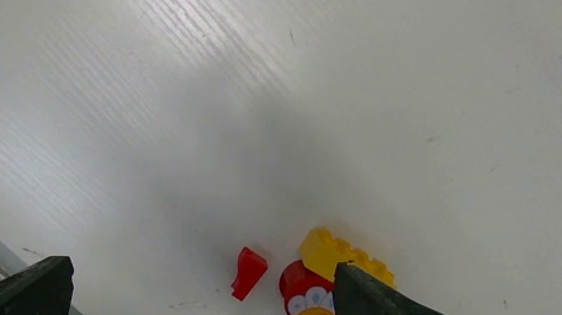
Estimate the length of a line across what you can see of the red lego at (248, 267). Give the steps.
Physical size ≈ 3.2 cm
Edges: (232, 289), (258, 254)
Size in pixels = √((258 - 232)² + (289 - 254)²) = 44 px
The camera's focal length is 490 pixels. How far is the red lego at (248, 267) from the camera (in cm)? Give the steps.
Depth = focal length × physical size / size in pixels = 490 × 3.2 / 44 = 35.6 cm
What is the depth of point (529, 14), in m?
0.30
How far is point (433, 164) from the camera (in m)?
0.33
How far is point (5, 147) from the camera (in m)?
0.33
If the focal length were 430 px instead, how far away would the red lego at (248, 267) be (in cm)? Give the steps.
Depth = focal length × physical size / size in pixels = 430 × 3.2 / 44 = 31.3 cm
